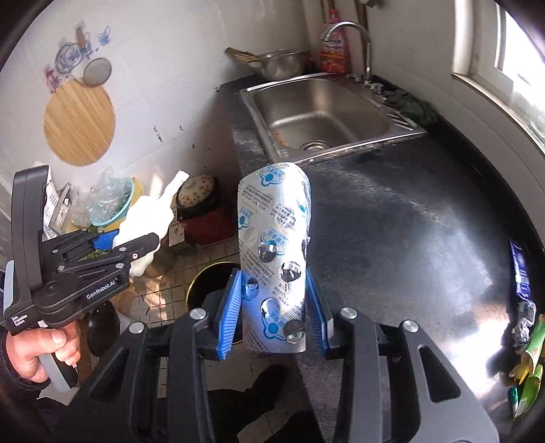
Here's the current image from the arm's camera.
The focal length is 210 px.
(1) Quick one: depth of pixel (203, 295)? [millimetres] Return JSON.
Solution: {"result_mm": 615}
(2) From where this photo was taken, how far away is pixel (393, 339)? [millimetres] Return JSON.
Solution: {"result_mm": 66}
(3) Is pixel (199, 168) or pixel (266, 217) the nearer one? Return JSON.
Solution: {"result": "pixel (266, 217)"}
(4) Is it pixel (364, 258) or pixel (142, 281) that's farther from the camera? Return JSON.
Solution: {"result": "pixel (142, 281)"}
